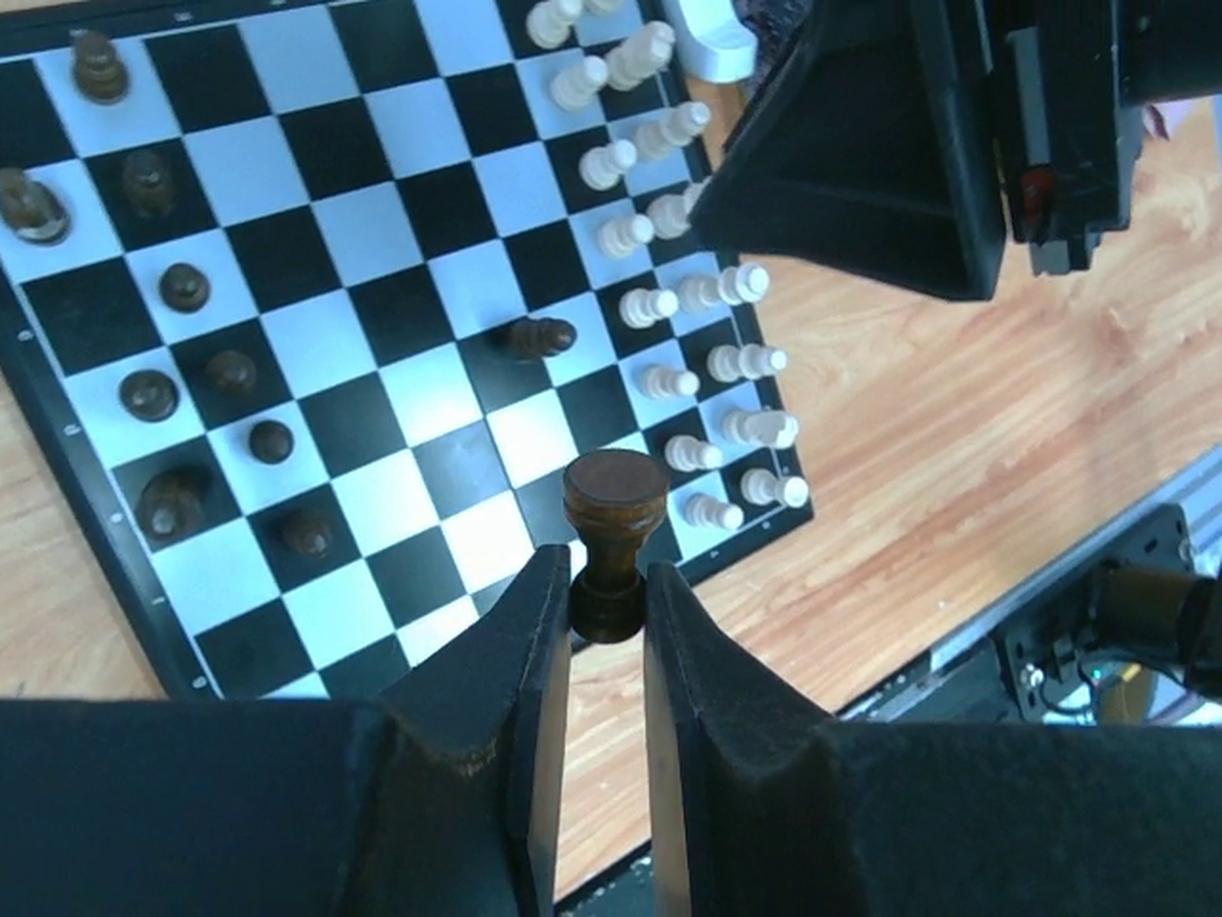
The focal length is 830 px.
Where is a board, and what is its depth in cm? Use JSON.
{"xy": [384, 218], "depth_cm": 30.6}
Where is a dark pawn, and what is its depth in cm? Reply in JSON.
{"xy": [147, 392], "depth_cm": 26.4}
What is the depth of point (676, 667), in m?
0.090
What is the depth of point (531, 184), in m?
0.332
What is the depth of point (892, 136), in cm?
16.7
